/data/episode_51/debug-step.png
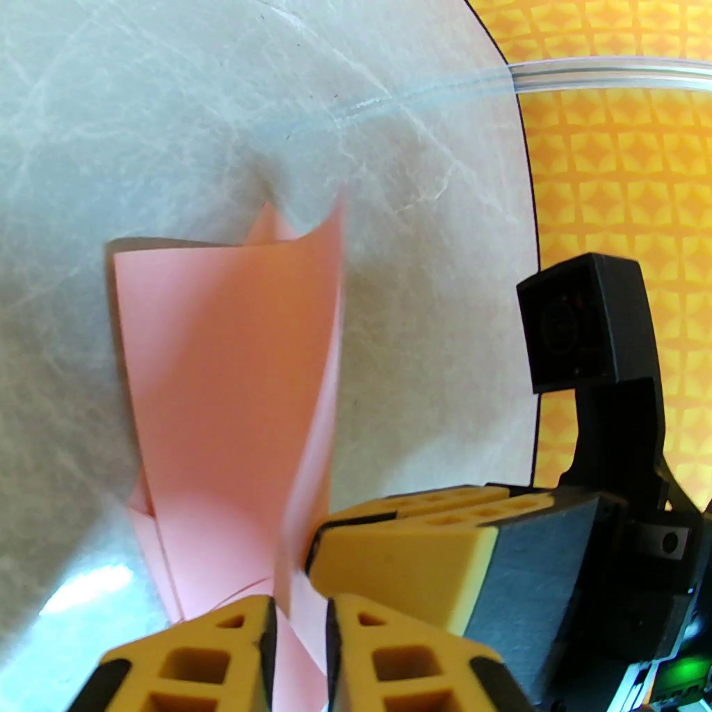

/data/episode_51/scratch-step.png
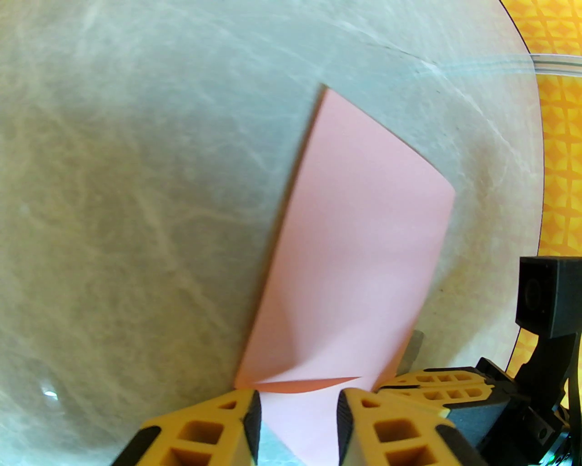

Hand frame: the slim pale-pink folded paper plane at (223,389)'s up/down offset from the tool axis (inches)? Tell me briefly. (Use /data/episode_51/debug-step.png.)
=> Just 0.8 inches up.
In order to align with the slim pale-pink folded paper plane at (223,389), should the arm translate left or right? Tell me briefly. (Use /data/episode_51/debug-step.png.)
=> Left, that's it.
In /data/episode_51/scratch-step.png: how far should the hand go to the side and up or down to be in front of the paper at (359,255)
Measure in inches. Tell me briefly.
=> Go 1.3 inches right and 1.1 inches up.
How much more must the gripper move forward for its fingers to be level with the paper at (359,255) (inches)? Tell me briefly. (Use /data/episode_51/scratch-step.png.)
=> Close to 1.4 inches.
